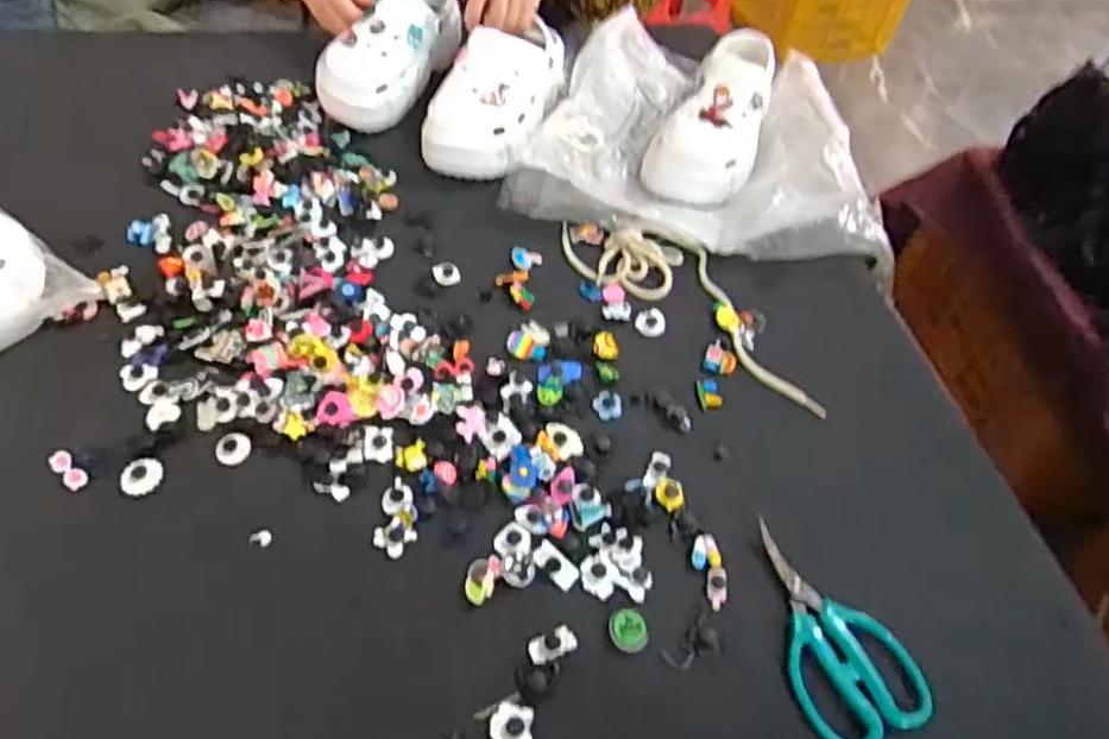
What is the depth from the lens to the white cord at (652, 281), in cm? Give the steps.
Edge pixels: (562, 249), (828, 411)
True size across the line of sight ≈ 30.2 cm
Size in the image = √((828 − 562)² + (411 − 249)²) = 311 px
Focal length ≈ 720 px
Depth = focal length × true size ÷ size in the image = 720 × 30.2 ÷ 311 = 69.9 cm
